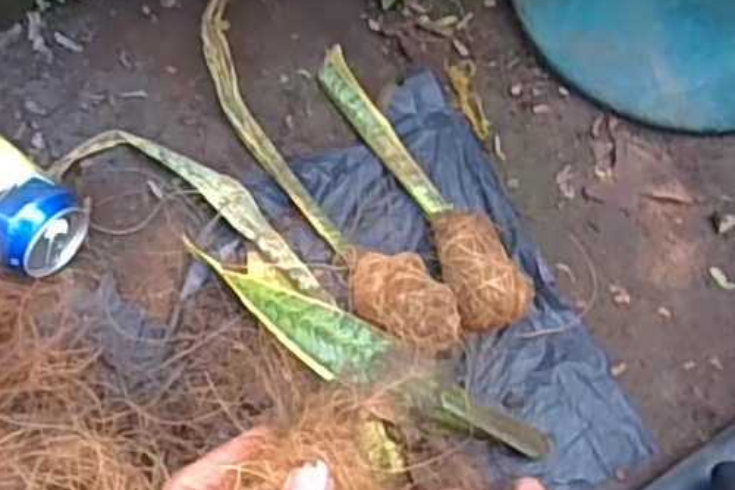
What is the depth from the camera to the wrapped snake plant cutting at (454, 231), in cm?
62.5
